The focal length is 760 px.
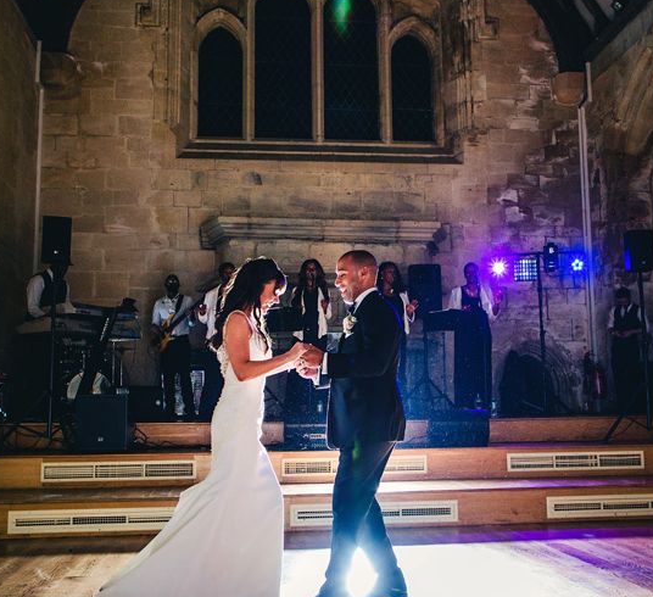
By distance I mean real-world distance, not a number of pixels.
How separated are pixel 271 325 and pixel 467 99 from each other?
4.68m

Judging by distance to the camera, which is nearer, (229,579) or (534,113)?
(229,579)

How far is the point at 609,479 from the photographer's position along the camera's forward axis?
5.66m

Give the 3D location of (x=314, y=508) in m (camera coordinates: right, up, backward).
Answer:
(-0.08, -1.35, -4.89)

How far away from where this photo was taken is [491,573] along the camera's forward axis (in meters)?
3.71

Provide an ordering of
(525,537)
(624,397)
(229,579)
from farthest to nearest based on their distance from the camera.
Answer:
(624,397) > (525,537) > (229,579)

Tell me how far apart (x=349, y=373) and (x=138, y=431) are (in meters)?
3.92

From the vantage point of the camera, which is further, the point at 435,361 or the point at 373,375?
the point at 435,361

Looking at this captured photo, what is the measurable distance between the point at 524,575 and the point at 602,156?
6.88 meters

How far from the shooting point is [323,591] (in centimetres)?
305

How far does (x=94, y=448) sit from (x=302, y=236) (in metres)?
4.06

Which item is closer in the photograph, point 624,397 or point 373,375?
point 373,375

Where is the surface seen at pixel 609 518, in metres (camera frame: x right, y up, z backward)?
(1.88, -1.46, -5.10)

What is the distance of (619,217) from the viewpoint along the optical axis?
9.21 metres

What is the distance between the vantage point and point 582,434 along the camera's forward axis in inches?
271

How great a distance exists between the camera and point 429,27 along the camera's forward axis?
33.6ft

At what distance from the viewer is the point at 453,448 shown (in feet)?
19.3

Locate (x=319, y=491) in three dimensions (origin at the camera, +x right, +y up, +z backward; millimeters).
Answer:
(-45, -1273, -5020)

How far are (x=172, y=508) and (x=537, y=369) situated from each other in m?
5.89

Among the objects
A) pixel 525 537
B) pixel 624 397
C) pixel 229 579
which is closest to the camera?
pixel 229 579

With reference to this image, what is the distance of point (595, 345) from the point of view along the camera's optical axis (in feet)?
30.5

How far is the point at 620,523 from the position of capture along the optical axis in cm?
503

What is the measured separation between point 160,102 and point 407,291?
3.80 m
